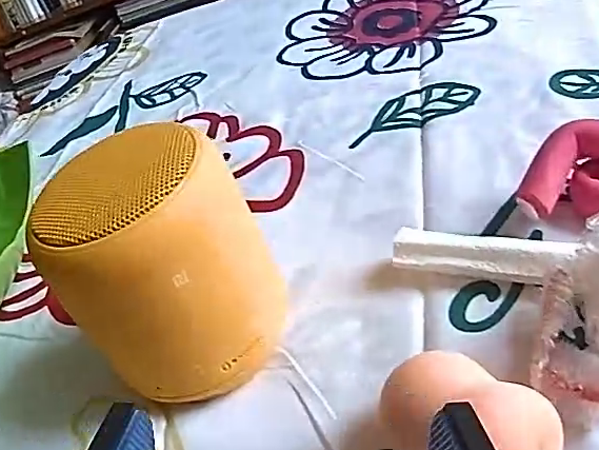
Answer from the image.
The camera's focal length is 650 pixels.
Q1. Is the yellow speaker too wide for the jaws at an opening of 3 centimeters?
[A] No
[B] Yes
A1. B

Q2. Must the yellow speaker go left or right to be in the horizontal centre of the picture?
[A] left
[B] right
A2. B

